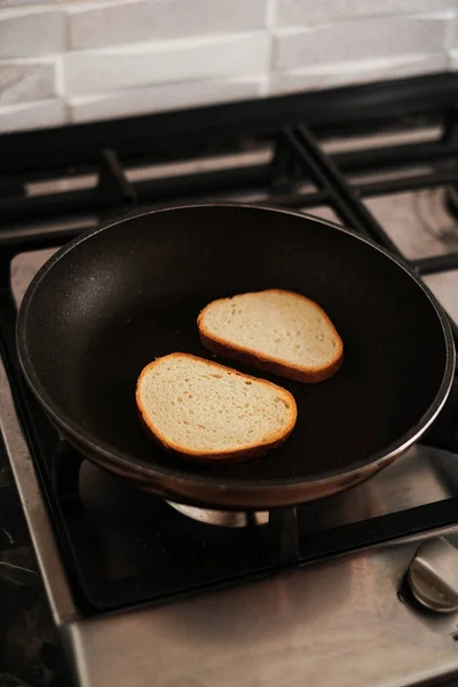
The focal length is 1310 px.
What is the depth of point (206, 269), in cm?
94.1
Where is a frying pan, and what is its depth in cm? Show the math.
Position in the image: (158, 317)
Edge pixels: (21, 321), (450, 372)
Span in pixels = √((450 − 21)² + (372 − 321)²) = 432 px
Physical span ≈ 28.8 cm
Depth = focal length × physical span ÷ span in pixels = 1310 × 28.8 ÷ 432 = 87.3 cm
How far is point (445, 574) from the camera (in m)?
0.743
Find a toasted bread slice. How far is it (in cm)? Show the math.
Position in the image: (212, 409)
Edge pixels: (136, 392), (292, 428)
Span in pixels = √((292 − 136)² + (428 − 392)²) = 160 px
Physical span ≈ 10.0 cm
Depth = focal length × physical span ÷ span in pixels = 1310 × 10.0 ÷ 160 = 81.9 cm
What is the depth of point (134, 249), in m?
0.921
